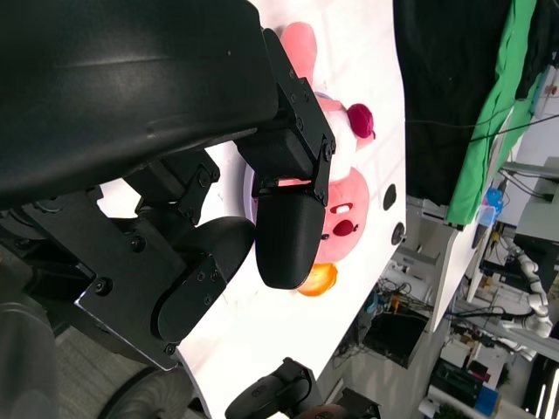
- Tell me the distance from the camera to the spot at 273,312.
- ~49.0 centimeters
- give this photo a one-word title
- robotics
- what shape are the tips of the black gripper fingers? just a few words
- rounded and smooth
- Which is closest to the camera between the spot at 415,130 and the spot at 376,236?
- the spot at 376,236
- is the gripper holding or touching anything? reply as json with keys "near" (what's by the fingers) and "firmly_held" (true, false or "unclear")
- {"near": "pink plush toy", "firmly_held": "unclear"}
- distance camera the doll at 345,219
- ~34.7 centimeters
